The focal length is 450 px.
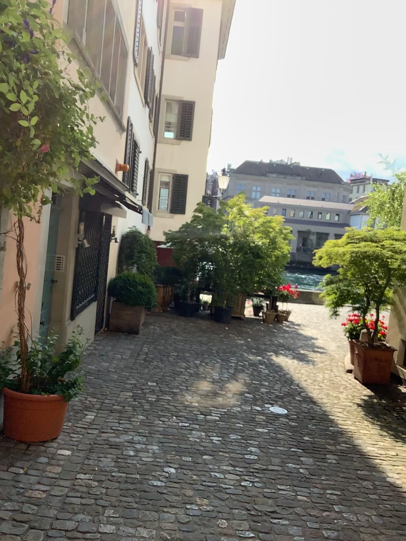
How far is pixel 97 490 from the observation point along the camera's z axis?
8.86ft

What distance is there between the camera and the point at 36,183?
273 cm

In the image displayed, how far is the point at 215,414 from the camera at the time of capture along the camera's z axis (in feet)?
14.5

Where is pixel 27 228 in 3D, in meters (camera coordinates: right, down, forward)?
(-1.44, -0.33, 3.69)

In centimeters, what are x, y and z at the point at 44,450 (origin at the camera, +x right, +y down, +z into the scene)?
(-111, 127, 317)

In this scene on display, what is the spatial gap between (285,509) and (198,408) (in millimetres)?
1887

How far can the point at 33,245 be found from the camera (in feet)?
12.6

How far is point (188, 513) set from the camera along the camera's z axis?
258cm

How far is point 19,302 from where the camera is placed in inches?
142

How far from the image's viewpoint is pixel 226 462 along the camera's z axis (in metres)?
3.30

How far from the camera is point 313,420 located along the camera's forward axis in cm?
457

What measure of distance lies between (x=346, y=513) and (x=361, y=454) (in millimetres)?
1076

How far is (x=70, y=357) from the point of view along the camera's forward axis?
357 centimetres

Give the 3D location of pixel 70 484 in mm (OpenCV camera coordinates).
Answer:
(-811, 1301, 2740)
